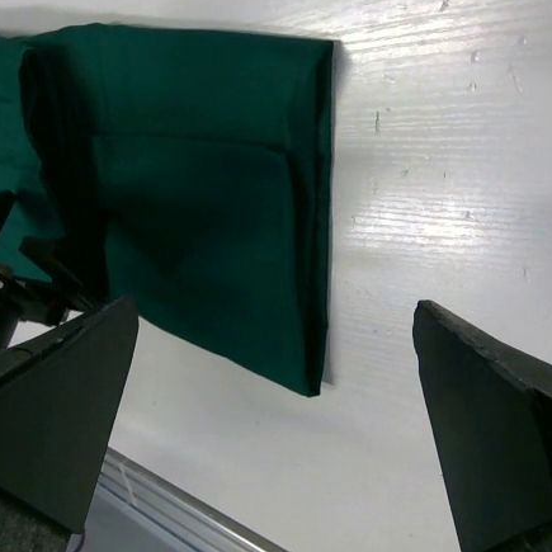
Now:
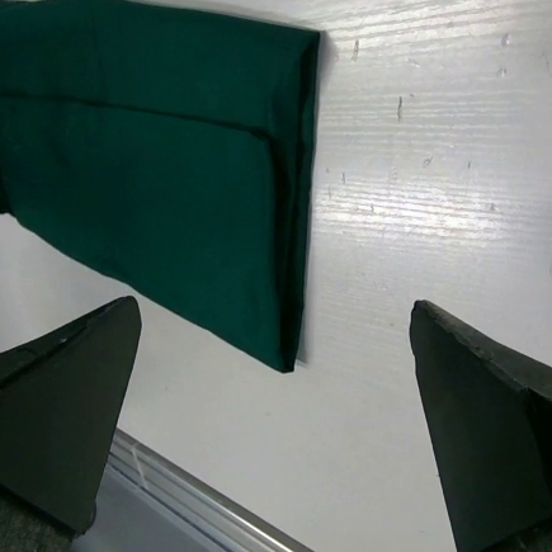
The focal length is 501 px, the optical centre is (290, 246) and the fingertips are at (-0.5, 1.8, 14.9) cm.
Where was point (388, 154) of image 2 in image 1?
[367, 166]
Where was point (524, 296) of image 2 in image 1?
[501, 299]
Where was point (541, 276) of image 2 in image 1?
[516, 279]
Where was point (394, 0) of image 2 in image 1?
[368, 20]
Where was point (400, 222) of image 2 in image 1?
[380, 231]
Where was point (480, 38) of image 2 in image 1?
[451, 55]
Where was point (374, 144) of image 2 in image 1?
[354, 156]
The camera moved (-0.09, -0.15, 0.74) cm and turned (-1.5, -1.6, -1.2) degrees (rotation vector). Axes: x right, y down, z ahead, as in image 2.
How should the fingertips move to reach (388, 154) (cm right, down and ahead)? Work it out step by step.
Match in image 1: (367, 166)
Lens distortion: small
Corrected for the turn = (367, 166) rotated by (1.5, 1.6, 1.2) degrees = (384, 154)
Shift in x = 384 − 388 = -4 px, too small to triangulate
Depth ≈ 25.3 cm
Right of the camera = (x − centre x) × depth ÷ focal length = (388 − 290) × 25.3 ÷ 501 = 4.9 cm
Down from the camera = (y − centre y) × depth ÷ focal length = (154 − 246) × 25.3 ÷ 501 = -4.6 cm
Offset = (right, down, depth) − fingertips = (4.9, -4.6, 25.3) − (-0.5, 1.8, 14.9) = (5.4, -6.4, 10.4) cm
Is that point where the fingertips would close? no
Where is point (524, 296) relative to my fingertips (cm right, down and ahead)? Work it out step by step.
Match in image 1: (501, 299)
Lens distortion: small
Corrected for the turn = (501, 299) rotated by (1.5, 1.6, 1.2) degrees = (516, 291)
Shift in x = 516 − 524 = -8 px, too small to triangulate
Depth ≈ 23.4 cm
Right of the camera = (x − centre x) × depth ÷ focal length = (524 − 290) × 23.4 ÷ 501 = 10.9 cm
Down from the camera = (y − centre y) × depth ÷ focal length = (296 − 246) × 23.4 ÷ 501 = 2.3 cm
Offset = (right, down, depth) − fingertips = (10.9, 2.3, 23.4) − (-0.5, 1.8, 14.9) = (11.4, 0.5, 8.5) cm
Is that point where the fingertips would close? no
